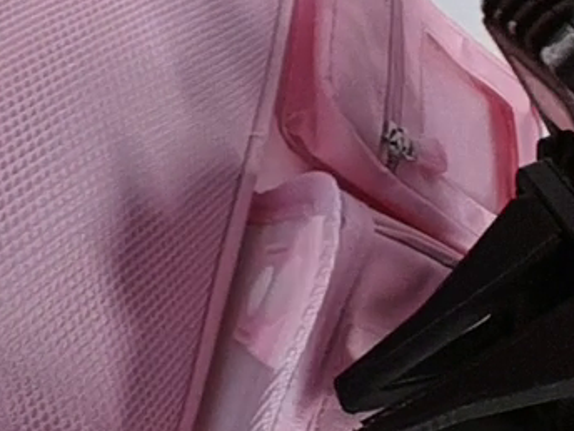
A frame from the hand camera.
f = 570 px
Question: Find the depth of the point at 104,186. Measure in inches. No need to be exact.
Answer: Approx. 5 in

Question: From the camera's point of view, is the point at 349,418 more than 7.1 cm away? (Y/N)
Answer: Y

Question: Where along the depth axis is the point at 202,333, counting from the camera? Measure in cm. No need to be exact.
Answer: Approx. 13 cm

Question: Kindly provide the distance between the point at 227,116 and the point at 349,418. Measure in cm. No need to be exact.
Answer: Approx. 10 cm

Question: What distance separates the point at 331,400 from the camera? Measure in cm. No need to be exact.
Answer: Approx. 16 cm

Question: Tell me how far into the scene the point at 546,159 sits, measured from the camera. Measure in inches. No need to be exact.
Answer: Approx. 6 in

